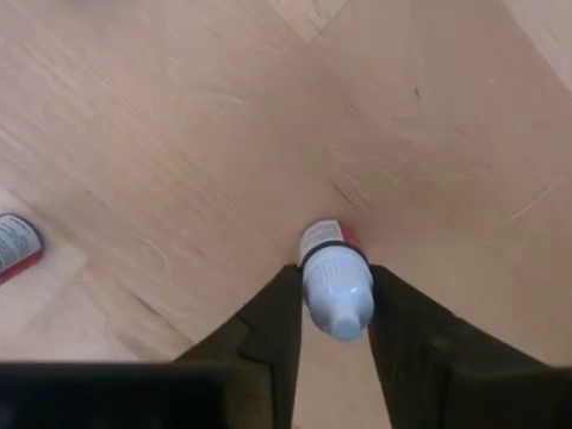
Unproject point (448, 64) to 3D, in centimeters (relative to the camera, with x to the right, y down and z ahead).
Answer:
(4.6, -4.2, 10.7)

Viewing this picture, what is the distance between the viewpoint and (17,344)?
13.6 centimetres

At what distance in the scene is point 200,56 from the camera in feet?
0.358

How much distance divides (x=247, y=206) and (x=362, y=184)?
0.036m

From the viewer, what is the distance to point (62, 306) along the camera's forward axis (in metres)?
0.132

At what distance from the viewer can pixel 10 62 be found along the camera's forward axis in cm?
11.1

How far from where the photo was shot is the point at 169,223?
12.3 centimetres

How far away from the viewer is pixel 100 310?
0.132m

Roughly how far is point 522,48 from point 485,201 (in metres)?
0.045

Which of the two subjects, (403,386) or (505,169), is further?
(505,169)

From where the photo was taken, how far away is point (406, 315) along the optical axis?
0.250 feet

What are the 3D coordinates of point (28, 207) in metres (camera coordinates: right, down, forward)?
(-0.080, -0.002, 0.123)

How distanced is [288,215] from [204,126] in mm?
36

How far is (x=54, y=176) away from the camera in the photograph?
4.72 inches

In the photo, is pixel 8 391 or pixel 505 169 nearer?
pixel 8 391

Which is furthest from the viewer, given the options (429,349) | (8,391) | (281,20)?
(281,20)

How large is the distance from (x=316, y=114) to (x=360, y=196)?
0.028 m

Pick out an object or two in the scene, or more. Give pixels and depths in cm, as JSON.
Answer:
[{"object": "small red-bodied food coloring bottle", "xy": [336, 280], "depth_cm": 8.8}]
